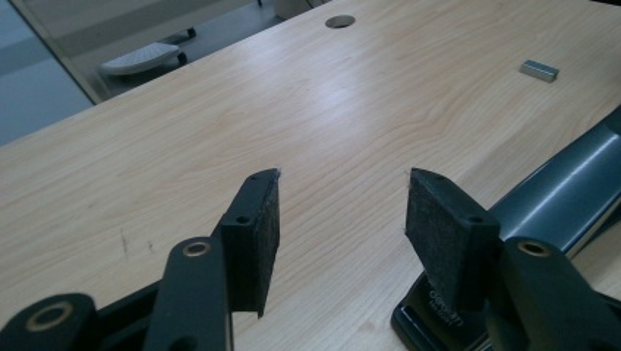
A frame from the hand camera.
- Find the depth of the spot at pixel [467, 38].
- 424 mm.
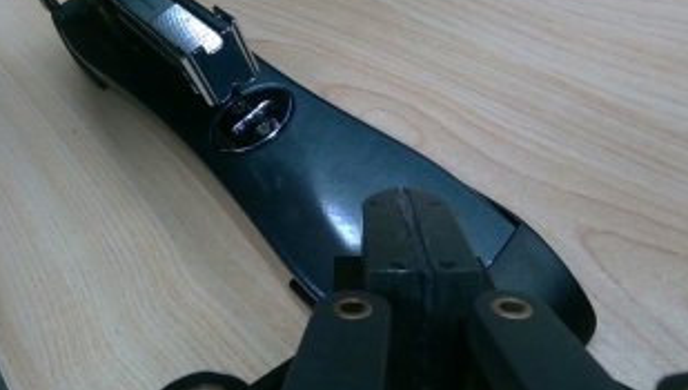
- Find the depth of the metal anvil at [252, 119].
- 147 mm.
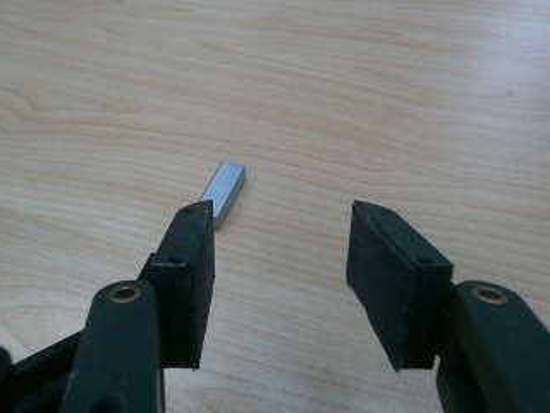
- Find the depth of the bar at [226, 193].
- 175 mm.
